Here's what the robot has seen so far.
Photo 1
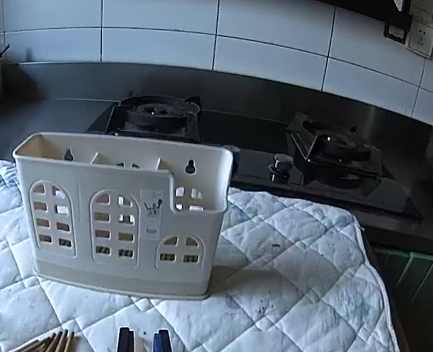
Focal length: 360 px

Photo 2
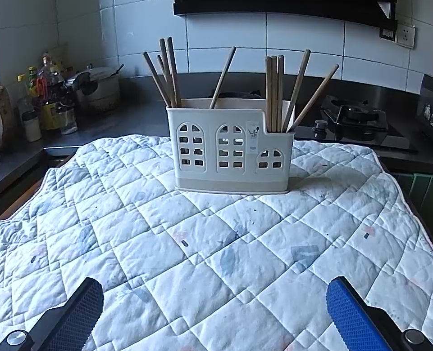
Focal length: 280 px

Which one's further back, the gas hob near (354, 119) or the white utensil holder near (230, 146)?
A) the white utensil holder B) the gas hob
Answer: B
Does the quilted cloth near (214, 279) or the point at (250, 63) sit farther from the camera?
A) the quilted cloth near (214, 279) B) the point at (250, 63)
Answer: B
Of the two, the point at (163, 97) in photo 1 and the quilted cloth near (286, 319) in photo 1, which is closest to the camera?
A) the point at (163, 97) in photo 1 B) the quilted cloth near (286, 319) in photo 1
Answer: B
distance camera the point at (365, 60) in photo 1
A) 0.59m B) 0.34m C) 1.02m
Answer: C
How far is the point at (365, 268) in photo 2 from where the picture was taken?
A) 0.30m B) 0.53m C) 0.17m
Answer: A
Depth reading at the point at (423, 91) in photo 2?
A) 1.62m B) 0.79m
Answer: B
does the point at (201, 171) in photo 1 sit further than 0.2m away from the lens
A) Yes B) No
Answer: A
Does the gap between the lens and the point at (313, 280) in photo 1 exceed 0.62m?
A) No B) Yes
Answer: A
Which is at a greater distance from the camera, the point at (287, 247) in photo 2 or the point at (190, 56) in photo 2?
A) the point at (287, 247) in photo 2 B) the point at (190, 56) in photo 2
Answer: B
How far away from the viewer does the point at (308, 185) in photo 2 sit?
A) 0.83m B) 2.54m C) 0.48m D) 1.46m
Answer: C
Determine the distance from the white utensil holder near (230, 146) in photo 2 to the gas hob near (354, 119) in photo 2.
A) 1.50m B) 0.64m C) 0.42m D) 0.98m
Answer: B
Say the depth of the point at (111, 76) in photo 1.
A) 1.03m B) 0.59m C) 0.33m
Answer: A
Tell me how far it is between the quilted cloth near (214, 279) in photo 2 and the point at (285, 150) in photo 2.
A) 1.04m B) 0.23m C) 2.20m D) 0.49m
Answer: B
